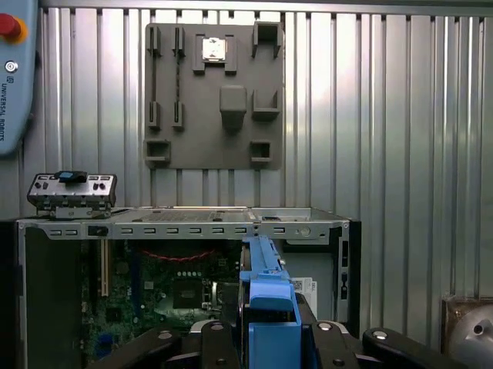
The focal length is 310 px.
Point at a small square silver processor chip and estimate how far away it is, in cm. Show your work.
Position in the image: (212, 46)
Opposite edges: (202, 49), (226, 49)
Apparent size = 226 − 202 = 24 px
True size ≈ 3.4 cm
Depth = focal length × true size ÷ apparent size = 310 × 3.4 ÷ 24 = 43.9 cm
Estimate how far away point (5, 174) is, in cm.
45.7
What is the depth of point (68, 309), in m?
0.41
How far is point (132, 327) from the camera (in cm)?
45.1
